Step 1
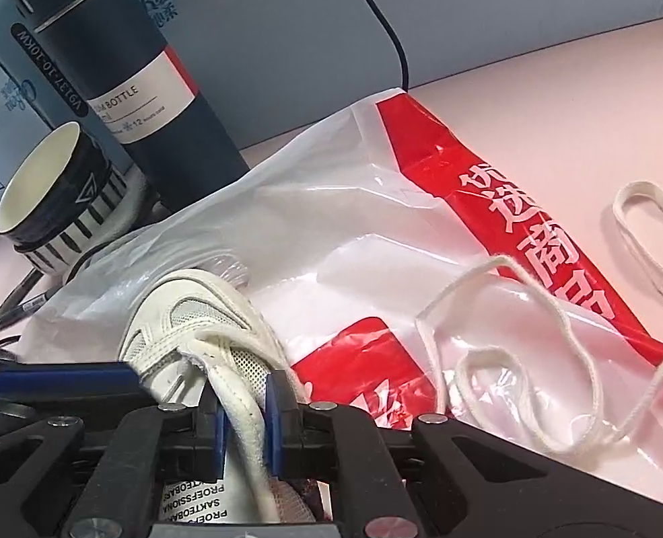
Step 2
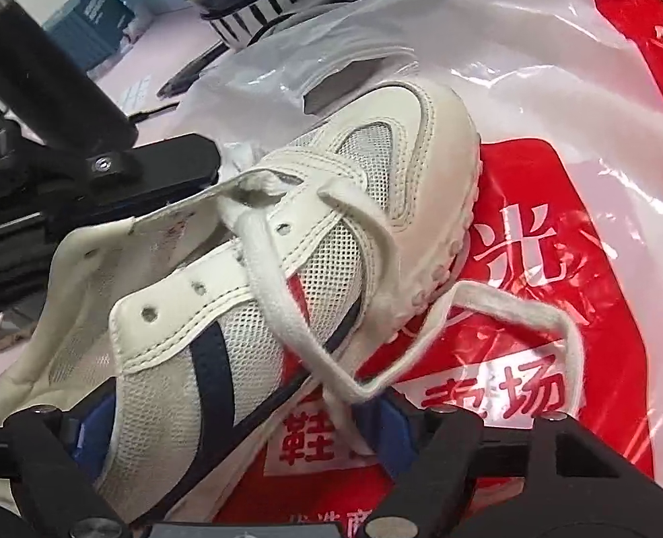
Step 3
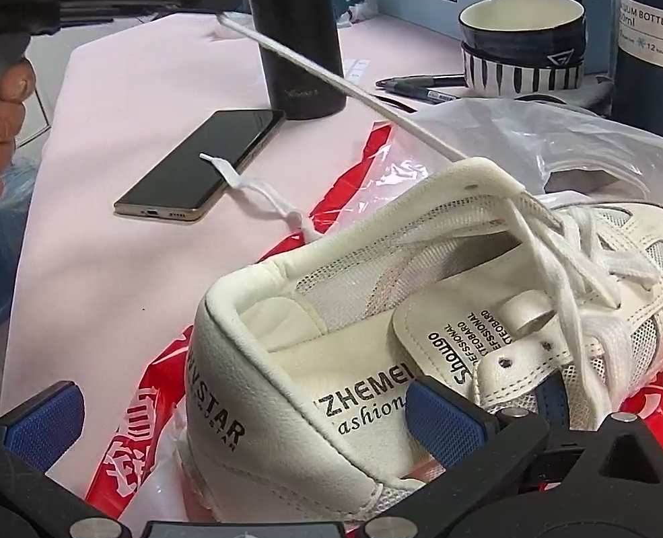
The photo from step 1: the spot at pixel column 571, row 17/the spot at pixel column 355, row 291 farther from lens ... spot at pixel column 571, row 17
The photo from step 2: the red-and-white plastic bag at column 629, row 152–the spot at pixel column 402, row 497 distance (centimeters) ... 16.7
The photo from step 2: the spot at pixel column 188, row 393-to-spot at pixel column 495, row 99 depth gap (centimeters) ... 11.8
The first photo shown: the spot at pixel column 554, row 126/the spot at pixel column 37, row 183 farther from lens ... spot at pixel column 37, row 183
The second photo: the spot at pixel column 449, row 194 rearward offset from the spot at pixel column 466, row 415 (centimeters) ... 7.4
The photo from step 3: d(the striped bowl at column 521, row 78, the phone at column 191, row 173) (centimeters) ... 27.1
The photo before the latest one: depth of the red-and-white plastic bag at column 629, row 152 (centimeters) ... 17.0
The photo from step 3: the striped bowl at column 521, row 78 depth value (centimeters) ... 36.3
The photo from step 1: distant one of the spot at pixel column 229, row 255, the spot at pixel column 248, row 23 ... spot at pixel column 248, row 23
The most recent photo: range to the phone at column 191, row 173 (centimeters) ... 35.4
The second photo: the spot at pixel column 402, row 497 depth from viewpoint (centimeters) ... 6.7
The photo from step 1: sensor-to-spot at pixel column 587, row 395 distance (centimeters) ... 15.7
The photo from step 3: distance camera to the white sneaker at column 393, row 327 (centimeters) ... 14.8
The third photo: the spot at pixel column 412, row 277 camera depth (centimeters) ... 14.8
